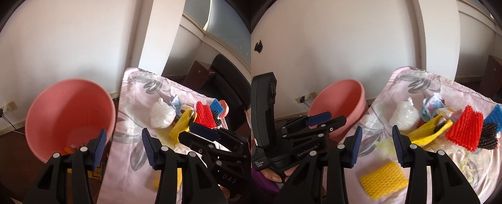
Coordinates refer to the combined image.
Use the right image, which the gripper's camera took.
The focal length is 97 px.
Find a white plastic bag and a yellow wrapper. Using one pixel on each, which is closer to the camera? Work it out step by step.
White plastic bag: pixel (405, 116), depth ≈ 17.2 cm
Yellow wrapper: pixel (428, 133), depth ≈ 14.4 cm
Compare the depths: 14.4 < 17.2
Closer: yellow wrapper
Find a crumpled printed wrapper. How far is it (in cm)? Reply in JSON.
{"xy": [431, 106], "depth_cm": 19.2}
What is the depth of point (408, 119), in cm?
17.1
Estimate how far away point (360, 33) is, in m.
0.48
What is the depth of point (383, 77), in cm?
73.1
